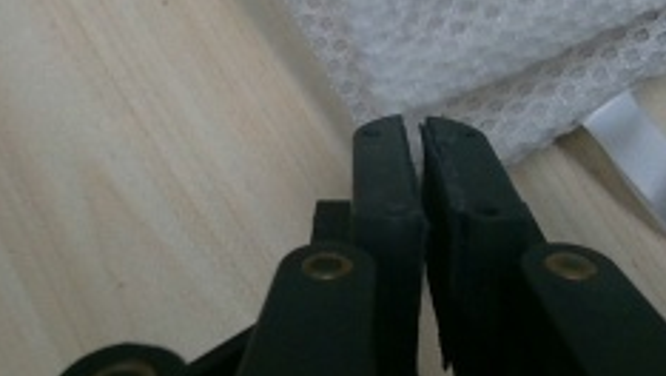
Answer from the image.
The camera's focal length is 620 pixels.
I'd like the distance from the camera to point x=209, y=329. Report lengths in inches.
4.9 in.
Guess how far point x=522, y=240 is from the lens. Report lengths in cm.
6.7 cm.
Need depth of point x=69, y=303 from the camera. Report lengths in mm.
128 mm.
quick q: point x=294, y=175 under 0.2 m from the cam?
Yep.
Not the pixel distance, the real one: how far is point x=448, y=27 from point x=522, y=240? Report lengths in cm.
4.9 cm.
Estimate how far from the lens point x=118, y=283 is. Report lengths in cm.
12.7 cm.
